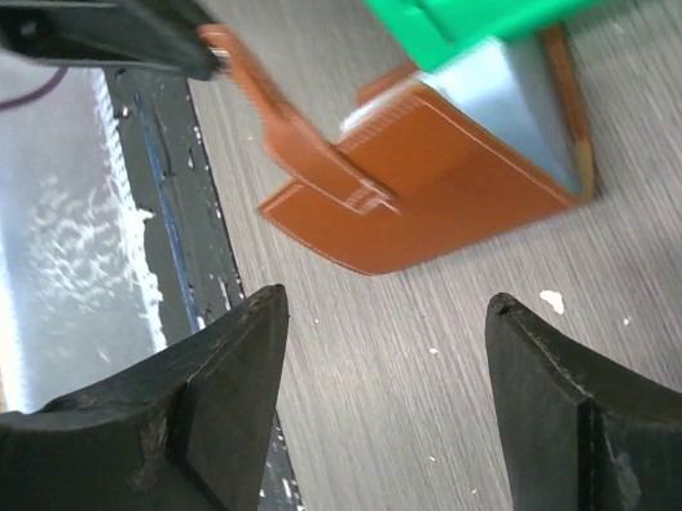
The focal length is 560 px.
Which way to the brown card holder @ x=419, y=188 from the tool tip, left or right? right
Robot, how far forward along the gripper's pointing direction is the brown card holder from your fingertips (centimeters)? 5.2 cm
